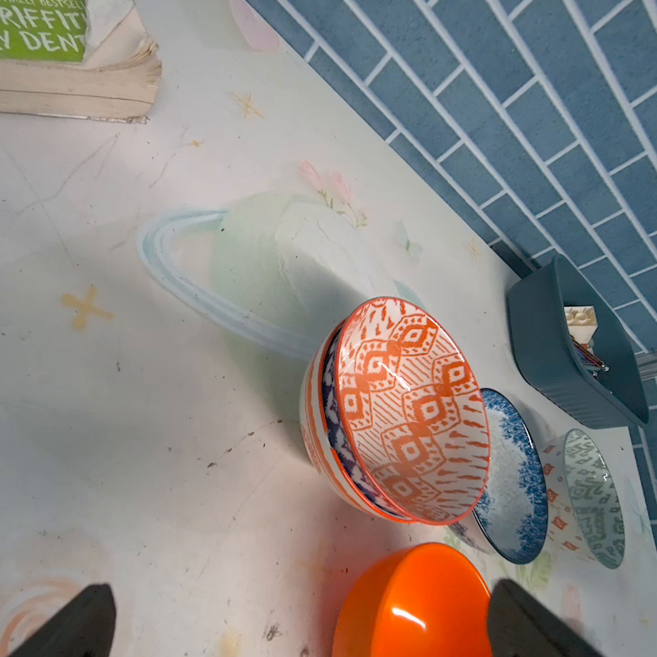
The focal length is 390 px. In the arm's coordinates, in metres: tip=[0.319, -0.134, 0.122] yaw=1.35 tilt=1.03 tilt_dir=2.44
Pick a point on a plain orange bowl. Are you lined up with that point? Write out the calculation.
Plain orange bowl: pixel (412, 619)
Spot straight below the gripper: (149, 564)
Gap right in the image ≈ 0.161 m
Gap up in the image ≈ -0.033 m
Image right, in the arm's axes = (cos(yaw), sin(yaw)) = (cos(1.35), sin(1.35)) = (0.219, 0.976)
Image up, in the arm's axes = (-sin(yaw), cos(yaw)) = (-0.976, 0.219)
Move = gap right × image right + gap up × image up = 0.161 × (0.219, 0.976) + (-0.033) × (-0.976, 0.219) = (0.067, 0.150) m
New position = tip + move = (0.319, -0.134) + (0.067, 0.150) = (0.386, 0.016) m
Length of the move = √(0.067² + 0.150²) = 0.164 m
Lined up (within 0.02 m)? 0.164 ≥ 0.02, so no
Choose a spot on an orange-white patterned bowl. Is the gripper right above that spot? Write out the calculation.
Orange-white patterned bowl: pixel (412, 414)
Spot straight below the gripper: (149, 564)
Gap right in the image ≈ 0.148 m
Gap up in the image ≈ 0.082 m
Image right, in the arm's axes = (cos(yaw), sin(yaw)) = (cos(1.35), sin(1.35)) = (0.219, 0.976)
Image up, in the arm's axes = (-sin(yaw), cos(yaw)) = (-0.976, 0.219)
Move = gap right × image right + gap up × image up = 0.148 × (0.219, 0.976) + 0.082 × (-0.976, 0.219) = (-0.048, 0.162) m
New position = tip + move = (0.319, -0.134) + (-0.048, 0.162) = (0.271, 0.028) m
Length of the move = √((-0.048)² + 0.162²) = 0.169 m
Lined up (within 0.02 m)? 0.169 ≥ 0.02, so no
